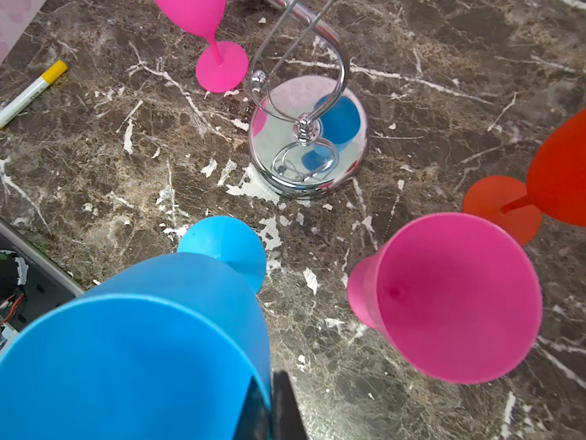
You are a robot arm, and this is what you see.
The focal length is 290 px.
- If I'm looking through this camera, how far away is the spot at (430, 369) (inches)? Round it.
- 6 inches
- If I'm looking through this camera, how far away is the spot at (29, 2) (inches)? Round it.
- 19 inches
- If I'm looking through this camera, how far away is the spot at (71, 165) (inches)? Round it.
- 15 inches
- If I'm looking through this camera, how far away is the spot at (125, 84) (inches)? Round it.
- 16 inches
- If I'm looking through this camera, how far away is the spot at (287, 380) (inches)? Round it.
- 3 inches
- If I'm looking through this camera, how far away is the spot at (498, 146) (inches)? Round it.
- 14 inches
